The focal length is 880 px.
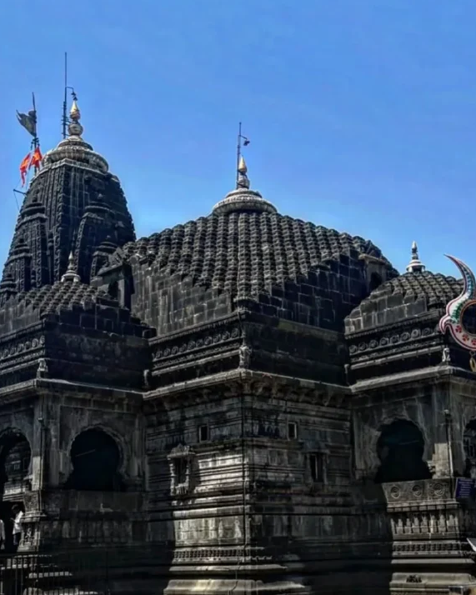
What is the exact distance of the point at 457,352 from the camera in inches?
992

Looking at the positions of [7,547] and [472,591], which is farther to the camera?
[7,547]

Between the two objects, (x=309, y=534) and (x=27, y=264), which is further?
(x=27, y=264)

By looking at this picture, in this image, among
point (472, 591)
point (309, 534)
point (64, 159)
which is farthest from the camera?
point (64, 159)

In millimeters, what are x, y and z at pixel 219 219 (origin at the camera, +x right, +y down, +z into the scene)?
(-658, -2812, 31960)

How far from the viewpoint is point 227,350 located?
25530 mm

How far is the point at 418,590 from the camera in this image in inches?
930

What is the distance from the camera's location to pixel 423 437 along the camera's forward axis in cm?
2490

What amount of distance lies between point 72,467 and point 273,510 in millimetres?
5858

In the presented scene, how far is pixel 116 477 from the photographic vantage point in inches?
1053

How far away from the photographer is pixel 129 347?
91.1ft

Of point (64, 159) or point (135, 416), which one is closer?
point (135, 416)

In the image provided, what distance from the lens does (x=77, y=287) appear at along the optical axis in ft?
95.3

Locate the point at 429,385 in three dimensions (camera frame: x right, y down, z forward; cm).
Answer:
(551, 253, 2499)

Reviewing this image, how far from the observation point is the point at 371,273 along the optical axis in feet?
98.9

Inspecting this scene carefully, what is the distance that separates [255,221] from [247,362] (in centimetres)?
836

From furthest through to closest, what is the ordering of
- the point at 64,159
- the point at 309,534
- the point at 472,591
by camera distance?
the point at 64,159 > the point at 309,534 > the point at 472,591

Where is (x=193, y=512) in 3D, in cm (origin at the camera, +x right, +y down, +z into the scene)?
(-128, 622, 2516)

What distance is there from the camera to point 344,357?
27620 mm

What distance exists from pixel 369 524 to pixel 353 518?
563 mm

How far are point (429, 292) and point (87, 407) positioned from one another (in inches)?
425

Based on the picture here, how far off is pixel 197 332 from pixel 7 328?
6126 mm

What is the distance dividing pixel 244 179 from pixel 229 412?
12905 millimetres
